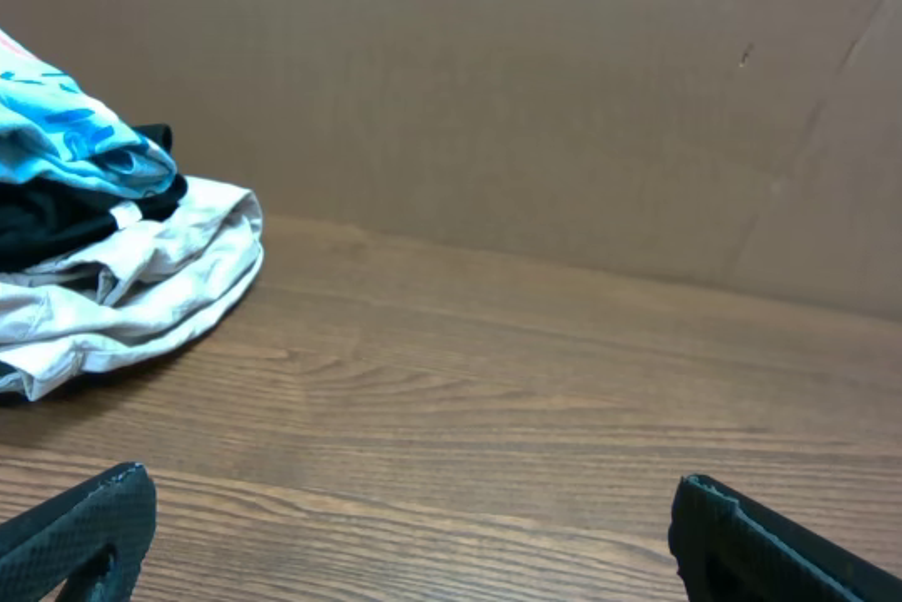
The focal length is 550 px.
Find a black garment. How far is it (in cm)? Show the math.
Location: (17, 224)
Edge pixels: (11, 185), (38, 261)
Span in the image = sqrt((38 - 11)**2 + (261 - 185)**2) = 81 px
True span ~ 4.1 cm
Depth = focal length * true span / span in the image = 550 * 4.1 / 81 = 27.8 cm
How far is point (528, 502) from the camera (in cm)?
31.7
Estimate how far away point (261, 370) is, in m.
0.375
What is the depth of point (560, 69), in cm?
51.6
